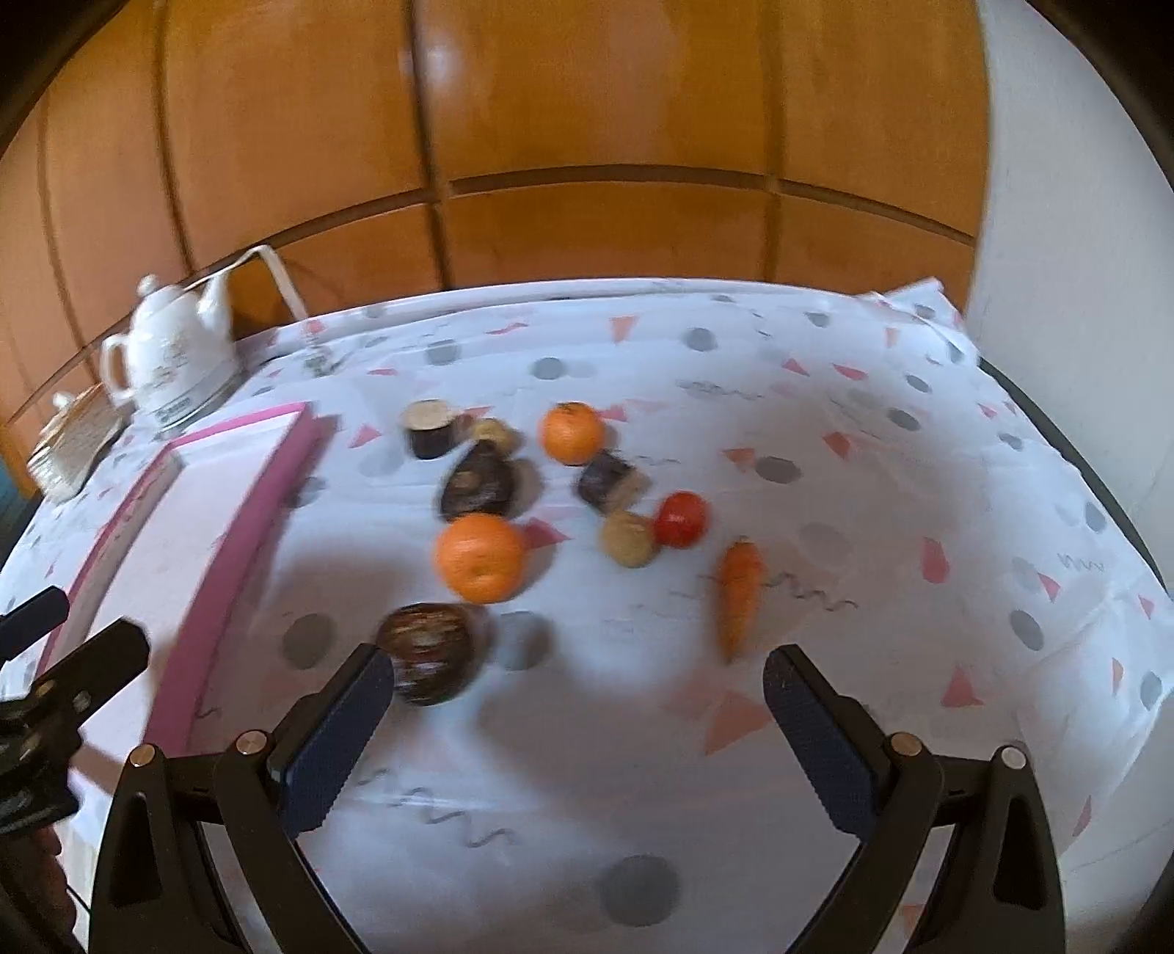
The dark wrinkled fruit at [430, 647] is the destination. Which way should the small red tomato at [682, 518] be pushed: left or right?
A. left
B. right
A.
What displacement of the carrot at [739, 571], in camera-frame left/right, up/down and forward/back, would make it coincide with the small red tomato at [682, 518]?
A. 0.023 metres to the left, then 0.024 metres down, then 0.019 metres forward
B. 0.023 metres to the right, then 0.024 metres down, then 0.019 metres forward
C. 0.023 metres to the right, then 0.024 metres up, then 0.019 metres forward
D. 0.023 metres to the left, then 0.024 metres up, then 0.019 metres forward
D.
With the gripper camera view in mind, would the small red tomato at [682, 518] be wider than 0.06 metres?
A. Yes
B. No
B.
